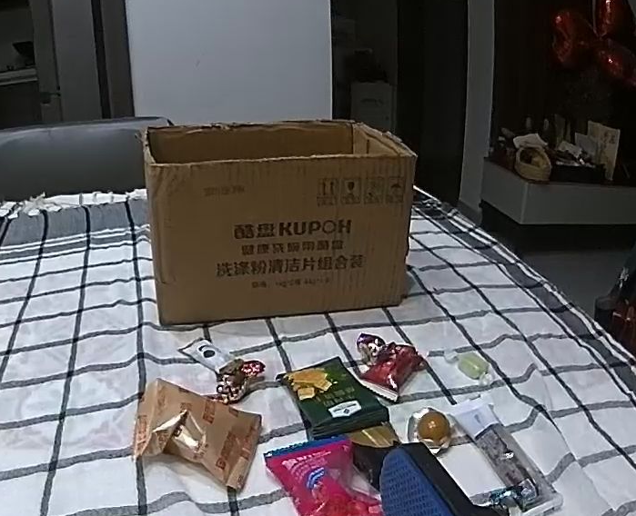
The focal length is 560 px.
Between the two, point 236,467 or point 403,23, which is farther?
point 403,23

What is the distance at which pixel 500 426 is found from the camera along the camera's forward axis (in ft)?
1.202

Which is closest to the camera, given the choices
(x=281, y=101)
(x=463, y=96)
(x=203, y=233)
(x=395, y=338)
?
(x=203, y=233)

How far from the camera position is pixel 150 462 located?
324mm

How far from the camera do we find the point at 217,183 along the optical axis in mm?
441

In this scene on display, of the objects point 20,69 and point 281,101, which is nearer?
point 281,101

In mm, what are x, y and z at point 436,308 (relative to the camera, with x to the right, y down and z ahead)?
(120, 48, 552)

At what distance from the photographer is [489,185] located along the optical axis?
2.733 m

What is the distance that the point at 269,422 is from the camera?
38.0 centimetres

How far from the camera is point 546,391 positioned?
431 millimetres

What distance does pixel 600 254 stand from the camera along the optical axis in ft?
9.009

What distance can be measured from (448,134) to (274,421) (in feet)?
10.030

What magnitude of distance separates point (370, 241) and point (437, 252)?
20.4cm

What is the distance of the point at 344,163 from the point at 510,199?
7.539 feet

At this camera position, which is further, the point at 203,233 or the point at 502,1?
the point at 502,1

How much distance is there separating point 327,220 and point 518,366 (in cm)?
21.1

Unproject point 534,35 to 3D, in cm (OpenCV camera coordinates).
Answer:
(116.1, -109.1, 253.7)

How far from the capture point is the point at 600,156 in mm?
2604

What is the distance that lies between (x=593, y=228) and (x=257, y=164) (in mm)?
2850

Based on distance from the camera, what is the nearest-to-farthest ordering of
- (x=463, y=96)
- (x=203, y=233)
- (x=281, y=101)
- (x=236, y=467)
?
(x=236, y=467) → (x=203, y=233) → (x=281, y=101) → (x=463, y=96)

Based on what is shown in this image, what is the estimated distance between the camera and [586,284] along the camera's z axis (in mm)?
2399

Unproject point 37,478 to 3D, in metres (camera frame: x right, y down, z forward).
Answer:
(-0.170, 0.141, 0.300)

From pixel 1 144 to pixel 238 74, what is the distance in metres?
0.867
